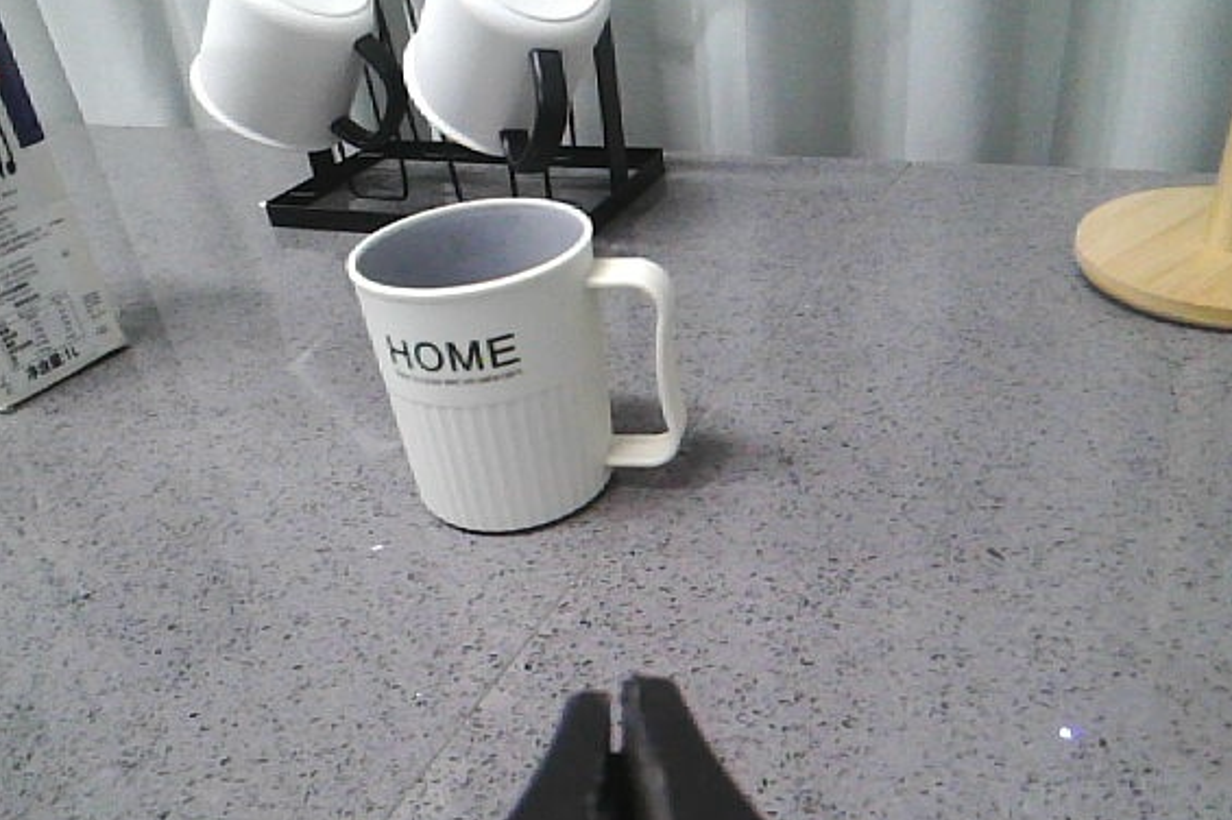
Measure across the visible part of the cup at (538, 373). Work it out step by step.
True size ≈ 11.5 cm
Edge pixels: (483, 199), (581, 507)
Size in the image = √((581 − 483)² + (507 − 199)²) = 323 px
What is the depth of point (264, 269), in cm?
64.3
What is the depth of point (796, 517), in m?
0.363
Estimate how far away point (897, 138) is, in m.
0.668
